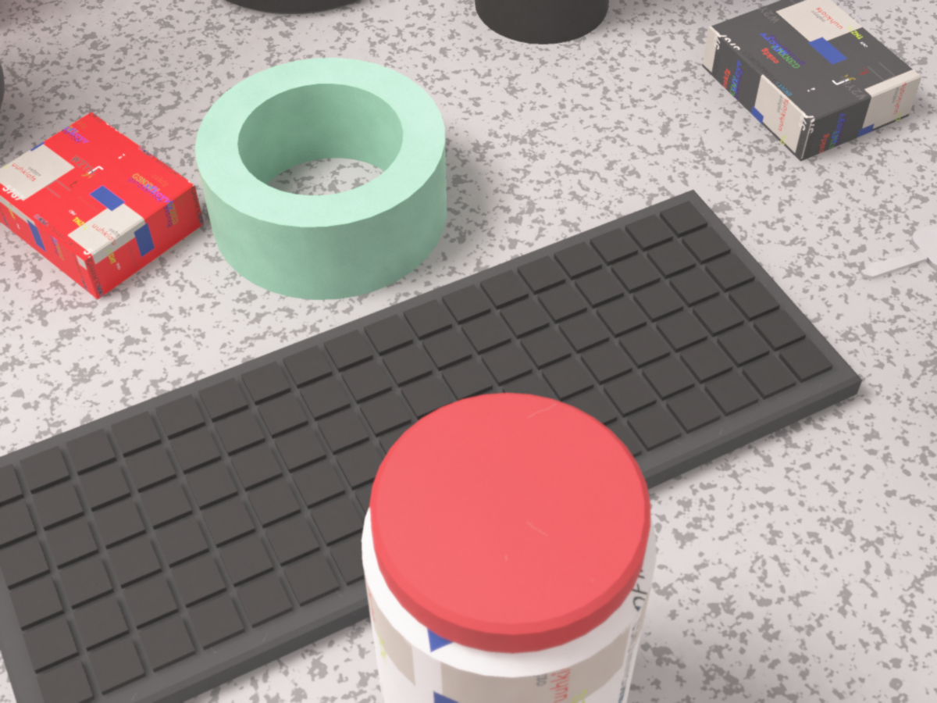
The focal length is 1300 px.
how far is it the keyboard at (297,437) to the jar at (507,557)
I need it in centimeters. Round it.

20 cm

How much distance separates the camera from the keyboard at (297,437)? I need it in centimeters. Round it.

53 cm

I want to know how far the jar at (507,557) is from the camera. I need it in centimeters. Round it.

34 cm

Is it the point at (740,13) or the point at (638,430) that's farther from the camera?

the point at (740,13)

Quick one: the point at (496,281) nearer the lens than the point at (746,102)? Reply YES or NO.

YES

Estimate depth: the box at (810,73). I need it in centimeters. Round it.

65 cm

What's the camera depth reading for the point at (51,526)? I need it in centimeters. Round it.

50 cm

